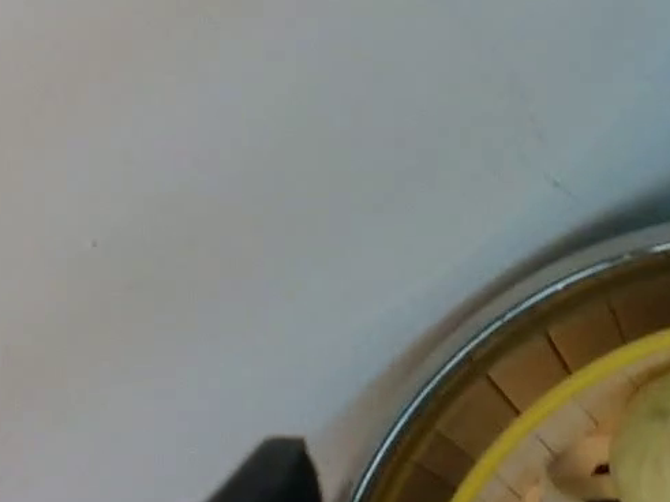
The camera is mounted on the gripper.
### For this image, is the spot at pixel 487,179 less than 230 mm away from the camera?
No.

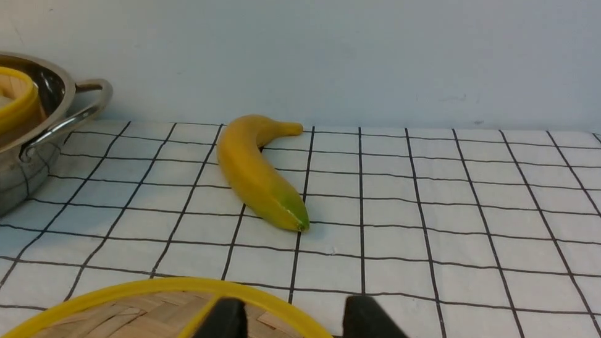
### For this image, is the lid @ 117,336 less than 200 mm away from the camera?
No.

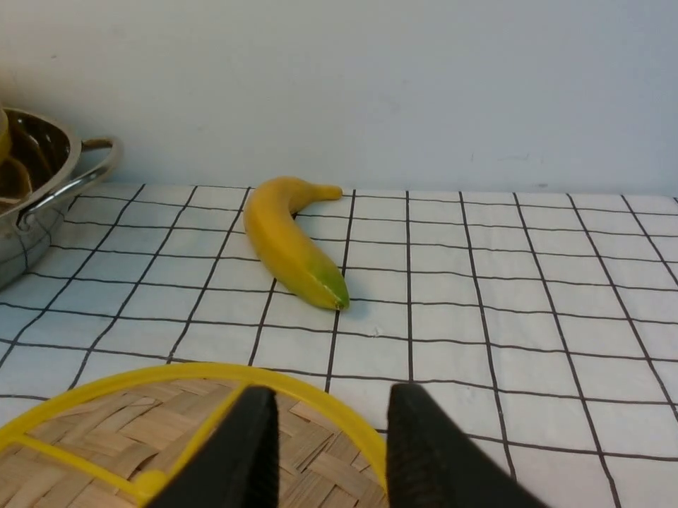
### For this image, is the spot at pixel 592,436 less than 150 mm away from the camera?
No.

